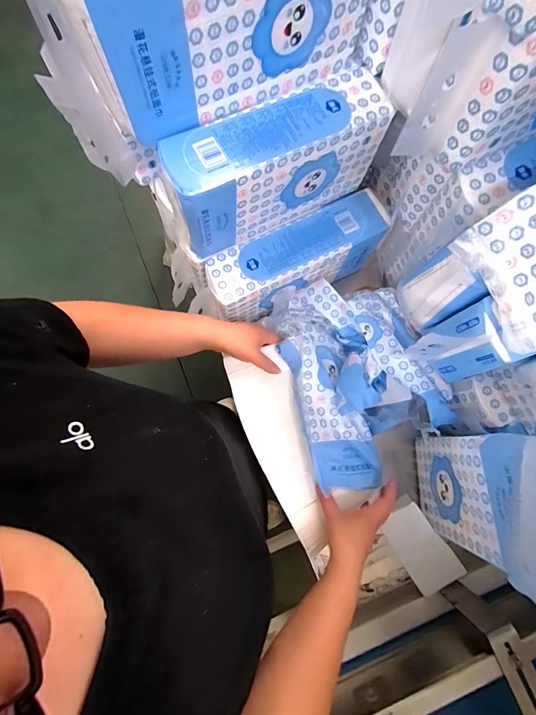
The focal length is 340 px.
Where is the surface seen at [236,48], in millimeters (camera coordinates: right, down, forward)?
(-34, -329, 366)

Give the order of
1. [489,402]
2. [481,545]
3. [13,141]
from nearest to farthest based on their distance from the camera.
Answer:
[481,545]
[489,402]
[13,141]

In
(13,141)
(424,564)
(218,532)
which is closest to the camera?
(218,532)

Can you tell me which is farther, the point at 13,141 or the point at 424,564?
the point at 13,141

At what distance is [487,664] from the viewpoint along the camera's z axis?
46.2cm

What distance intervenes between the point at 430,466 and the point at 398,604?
254mm

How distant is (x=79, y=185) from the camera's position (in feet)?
4.95

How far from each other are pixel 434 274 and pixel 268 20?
35.2 centimetres

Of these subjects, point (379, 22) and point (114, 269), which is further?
point (114, 269)

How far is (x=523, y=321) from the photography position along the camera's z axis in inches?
14.80

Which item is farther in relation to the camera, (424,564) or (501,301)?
(424,564)

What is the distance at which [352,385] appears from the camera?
0.55 meters

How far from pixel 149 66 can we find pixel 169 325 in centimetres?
28.6

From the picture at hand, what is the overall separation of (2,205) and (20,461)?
1.74 m

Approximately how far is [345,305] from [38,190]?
155.9 cm

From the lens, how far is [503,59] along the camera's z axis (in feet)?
1.05

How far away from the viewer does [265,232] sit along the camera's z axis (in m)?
0.58

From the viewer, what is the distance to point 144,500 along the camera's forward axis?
25.7 cm

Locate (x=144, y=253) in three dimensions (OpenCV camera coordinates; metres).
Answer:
(-0.606, -0.511, 1.689)

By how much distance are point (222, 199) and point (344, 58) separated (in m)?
0.25

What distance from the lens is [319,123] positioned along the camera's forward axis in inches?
17.53

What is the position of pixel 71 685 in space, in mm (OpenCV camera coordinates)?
(-103, 172, 180)

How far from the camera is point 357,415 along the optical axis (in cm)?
58.4
